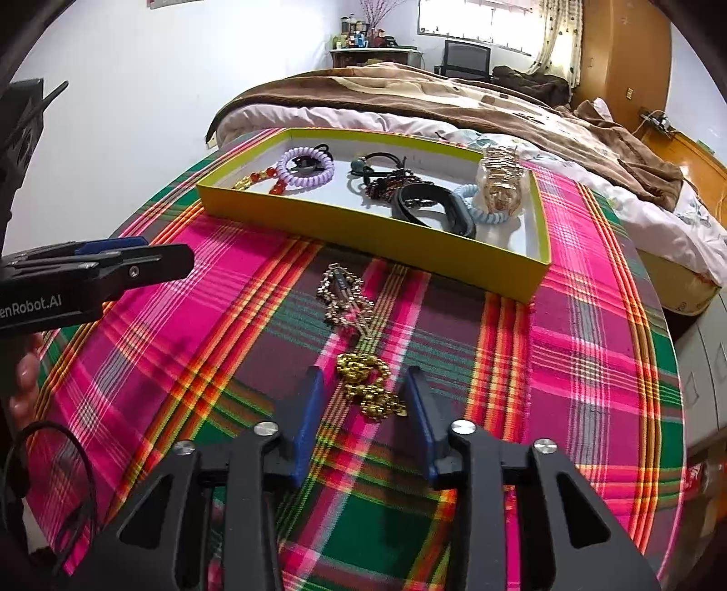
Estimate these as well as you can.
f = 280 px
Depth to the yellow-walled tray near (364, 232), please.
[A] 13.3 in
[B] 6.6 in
[B] 6.6 in
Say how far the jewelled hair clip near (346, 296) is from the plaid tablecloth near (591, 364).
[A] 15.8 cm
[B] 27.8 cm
[A] 15.8 cm
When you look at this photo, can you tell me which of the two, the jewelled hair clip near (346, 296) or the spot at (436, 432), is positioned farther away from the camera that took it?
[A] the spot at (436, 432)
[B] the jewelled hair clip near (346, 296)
[B] the jewelled hair clip near (346, 296)
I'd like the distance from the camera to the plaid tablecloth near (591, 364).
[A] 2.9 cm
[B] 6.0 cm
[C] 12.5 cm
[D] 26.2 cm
[C] 12.5 cm
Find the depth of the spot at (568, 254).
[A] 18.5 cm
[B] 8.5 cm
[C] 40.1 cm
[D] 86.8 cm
[A] 18.5 cm
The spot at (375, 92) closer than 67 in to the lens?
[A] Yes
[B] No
[A] Yes
